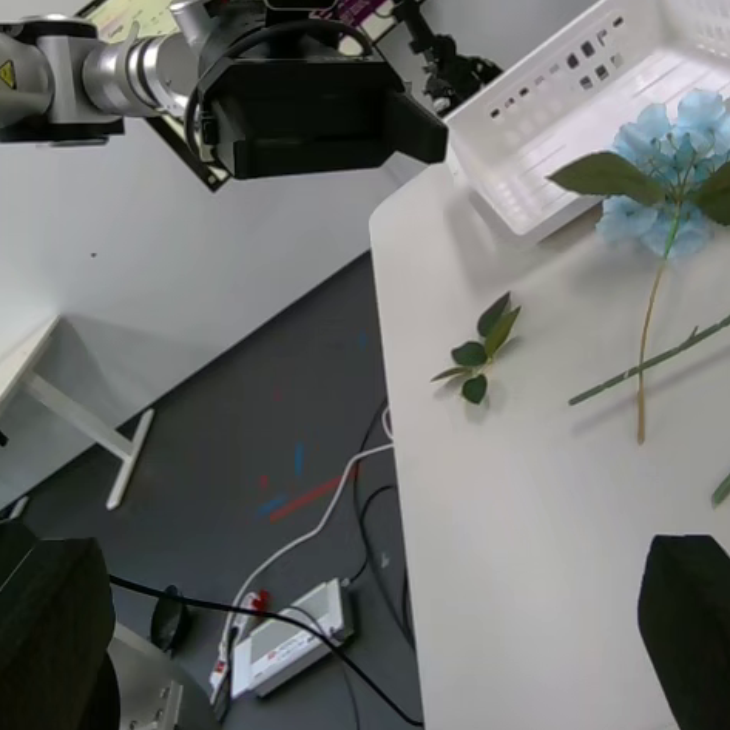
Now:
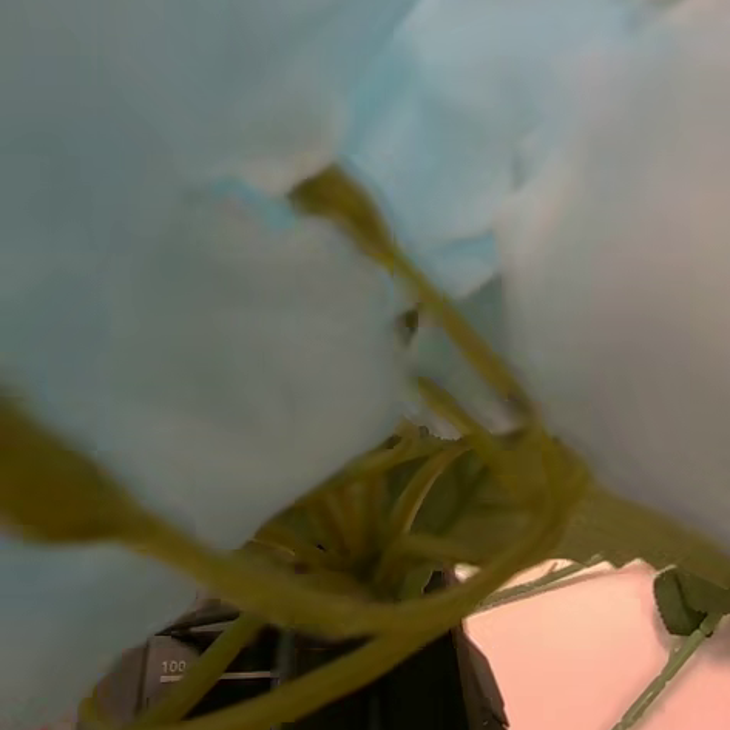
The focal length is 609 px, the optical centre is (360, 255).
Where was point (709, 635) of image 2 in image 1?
out of view
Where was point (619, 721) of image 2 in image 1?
out of view
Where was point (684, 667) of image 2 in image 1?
out of view
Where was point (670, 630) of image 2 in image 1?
out of view
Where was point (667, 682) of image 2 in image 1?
out of view
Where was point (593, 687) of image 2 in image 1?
out of view
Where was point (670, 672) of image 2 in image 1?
out of view
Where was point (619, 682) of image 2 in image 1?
out of view
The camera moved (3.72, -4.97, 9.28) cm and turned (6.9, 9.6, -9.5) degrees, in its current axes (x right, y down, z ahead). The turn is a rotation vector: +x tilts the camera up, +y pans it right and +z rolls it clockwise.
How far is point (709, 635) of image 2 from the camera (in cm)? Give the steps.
Same point in image 1: out of view, so can't triangulate
Depth ≈ 34.1 cm
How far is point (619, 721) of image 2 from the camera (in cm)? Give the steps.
Same point in image 1: out of view, so can't triangulate
Depth ≈ 32.6 cm
